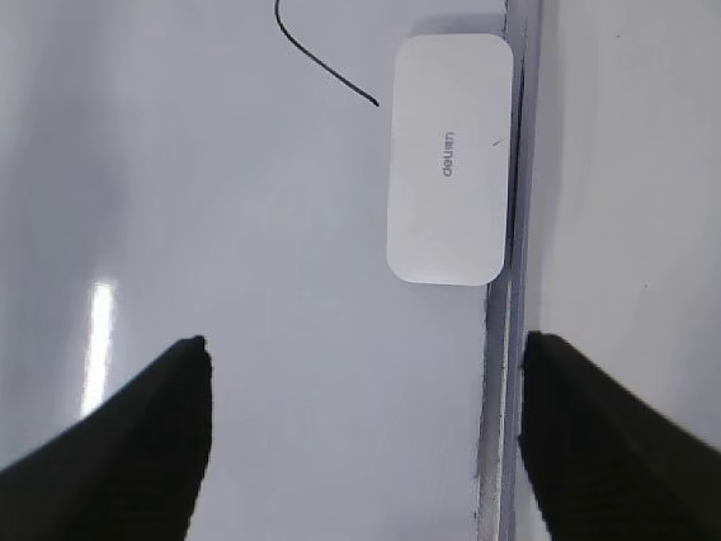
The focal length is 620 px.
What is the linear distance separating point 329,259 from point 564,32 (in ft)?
0.621

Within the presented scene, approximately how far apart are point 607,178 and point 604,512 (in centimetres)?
29.8

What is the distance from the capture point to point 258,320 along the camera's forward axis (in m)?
0.390

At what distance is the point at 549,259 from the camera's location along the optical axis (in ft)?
1.176

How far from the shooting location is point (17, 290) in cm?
42.1

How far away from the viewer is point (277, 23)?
0.379 metres

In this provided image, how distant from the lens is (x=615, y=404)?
0.090 meters

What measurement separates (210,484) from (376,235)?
187 millimetres

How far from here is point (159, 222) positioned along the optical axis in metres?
0.400

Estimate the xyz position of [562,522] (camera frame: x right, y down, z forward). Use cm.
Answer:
(3.2, 4.0, 10.1)

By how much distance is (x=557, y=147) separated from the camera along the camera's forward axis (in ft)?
1.164

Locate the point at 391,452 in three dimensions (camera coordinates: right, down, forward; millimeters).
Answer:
(18, 108, 374)

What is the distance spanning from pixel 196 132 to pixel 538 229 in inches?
8.62

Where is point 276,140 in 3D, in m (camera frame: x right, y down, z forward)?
(-0.052, -0.081, 0.384)

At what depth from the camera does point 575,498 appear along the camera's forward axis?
0.095m

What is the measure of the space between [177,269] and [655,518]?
360mm

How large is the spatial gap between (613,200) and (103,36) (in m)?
0.332

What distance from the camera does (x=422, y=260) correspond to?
345 millimetres
